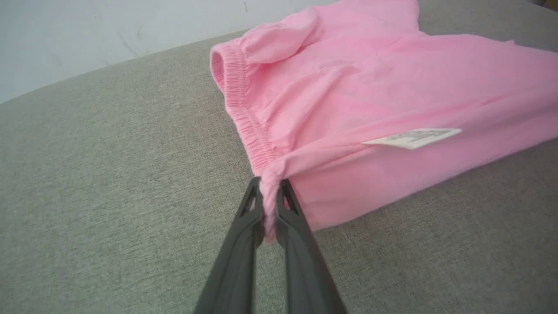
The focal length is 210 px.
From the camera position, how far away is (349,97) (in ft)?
0.624

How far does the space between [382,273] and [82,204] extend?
22.9 cm

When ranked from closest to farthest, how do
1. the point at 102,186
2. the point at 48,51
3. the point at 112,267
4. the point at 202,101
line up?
the point at 112,267
the point at 102,186
the point at 202,101
the point at 48,51

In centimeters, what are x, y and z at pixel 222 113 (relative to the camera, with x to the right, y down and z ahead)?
(-5.4, -3.7, 21.0)

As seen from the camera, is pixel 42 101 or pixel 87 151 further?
pixel 42 101

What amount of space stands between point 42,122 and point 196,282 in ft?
0.981

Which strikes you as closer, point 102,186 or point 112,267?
point 112,267

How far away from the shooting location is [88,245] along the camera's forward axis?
0.150 meters

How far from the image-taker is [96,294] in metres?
0.133

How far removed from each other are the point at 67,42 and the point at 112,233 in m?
0.444

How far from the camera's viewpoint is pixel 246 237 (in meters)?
0.069

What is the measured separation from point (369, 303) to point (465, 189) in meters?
0.106

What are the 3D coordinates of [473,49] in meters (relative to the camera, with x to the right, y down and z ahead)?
(0.203, -0.104, 0.211)

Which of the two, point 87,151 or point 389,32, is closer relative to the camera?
point 87,151

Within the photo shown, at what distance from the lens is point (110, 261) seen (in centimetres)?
14.3

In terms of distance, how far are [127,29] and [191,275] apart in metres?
0.479

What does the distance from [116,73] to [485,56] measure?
0.460m

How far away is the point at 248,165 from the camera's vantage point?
17.2 centimetres

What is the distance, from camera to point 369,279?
0.422 ft

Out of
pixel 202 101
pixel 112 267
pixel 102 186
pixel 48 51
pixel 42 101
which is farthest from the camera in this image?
pixel 48 51

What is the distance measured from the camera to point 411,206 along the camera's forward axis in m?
0.147

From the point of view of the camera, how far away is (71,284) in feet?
0.448

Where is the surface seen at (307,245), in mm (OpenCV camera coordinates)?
(9, 29, 65)
